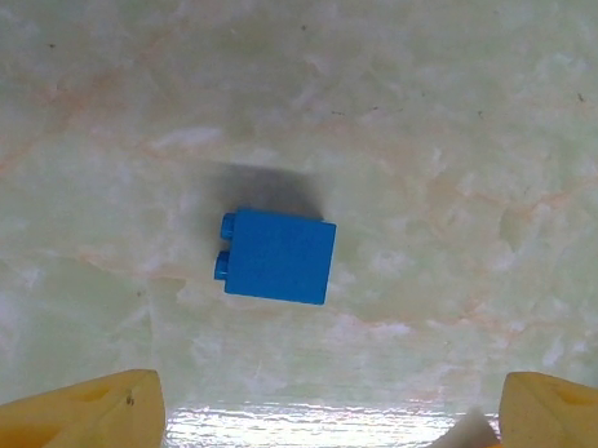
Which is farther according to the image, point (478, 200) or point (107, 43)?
point (478, 200)

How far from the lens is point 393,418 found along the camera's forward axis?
23.6cm

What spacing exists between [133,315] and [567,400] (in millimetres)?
182

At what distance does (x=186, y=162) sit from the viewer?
21.8cm

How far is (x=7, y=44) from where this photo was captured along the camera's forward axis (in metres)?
0.208

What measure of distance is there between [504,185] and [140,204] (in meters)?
0.165

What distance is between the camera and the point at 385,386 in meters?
0.234

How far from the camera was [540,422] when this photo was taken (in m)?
0.075

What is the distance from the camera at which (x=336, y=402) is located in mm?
232

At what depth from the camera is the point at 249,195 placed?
0.222 meters

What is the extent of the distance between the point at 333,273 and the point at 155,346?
0.272 feet

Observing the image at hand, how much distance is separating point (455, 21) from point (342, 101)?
0.065 m

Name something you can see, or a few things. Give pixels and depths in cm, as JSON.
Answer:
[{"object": "blue lego", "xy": [277, 257], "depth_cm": 19.4}]

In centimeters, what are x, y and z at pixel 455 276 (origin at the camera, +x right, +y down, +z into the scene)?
(7.3, 2.5, 23.4)

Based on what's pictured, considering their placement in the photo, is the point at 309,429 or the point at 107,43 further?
the point at 309,429

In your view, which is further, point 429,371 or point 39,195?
point 429,371

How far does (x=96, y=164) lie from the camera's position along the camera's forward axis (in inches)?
8.45

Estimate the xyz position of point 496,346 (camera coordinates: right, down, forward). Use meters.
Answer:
(0.094, 0.058, 0.239)
